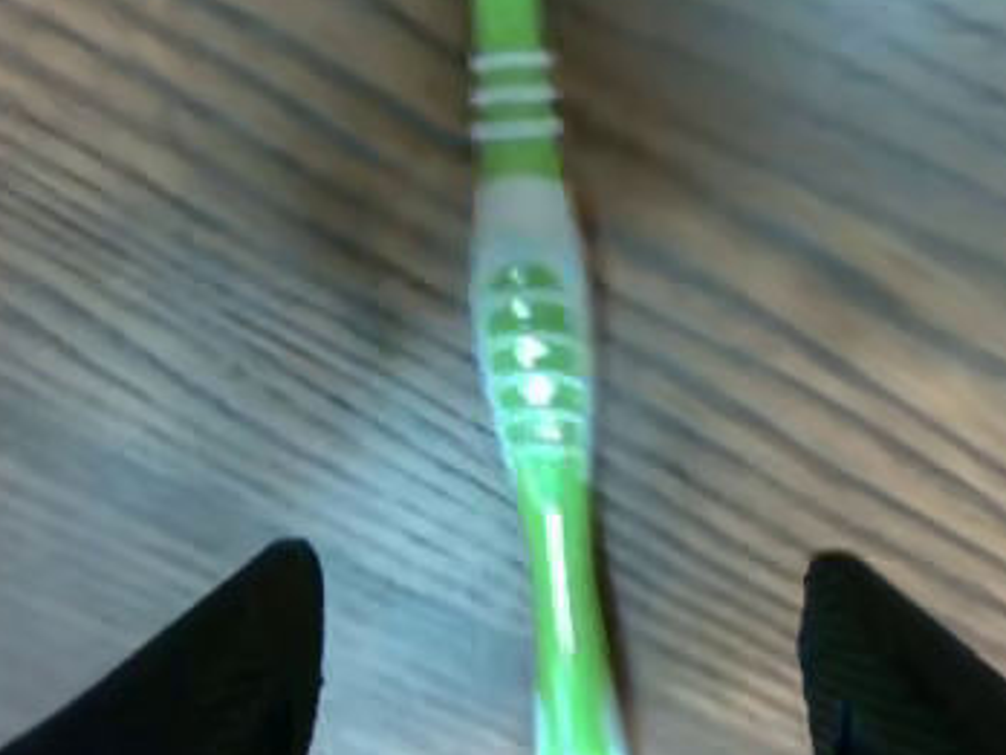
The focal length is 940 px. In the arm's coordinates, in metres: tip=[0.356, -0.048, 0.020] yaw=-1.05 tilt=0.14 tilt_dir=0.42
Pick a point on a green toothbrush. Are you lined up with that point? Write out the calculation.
Green toothbrush: pixel (516, 339)
Going straight down, the gripper lands at: (555, 469)
Gap right in the image ≈ -0.004 m
Gap up in the image ≈ 0.019 m
Image right, in the arm's axes = (cos(yaw), sin(yaw)) = (cos(-1.05), sin(-1.05)) = (0.498, -0.867)
Image up, in the arm's axes = (-sin(yaw), cos(yaw)) = (0.867, 0.498)
Move = gap right × image right + gap up × image up = -0.004 × (0.498, -0.867) + 0.019 × (0.867, 0.498) = (0.014, 0.013) m
Goal = tip + move = (0.356, -0.048) + (0.014, 0.013) = (0.370, -0.035) m
Distance to move = √(0.014² + 0.013²) = 0.019 m
Lined up (within 0.02 m)? 0.019 < 0.02, so yes
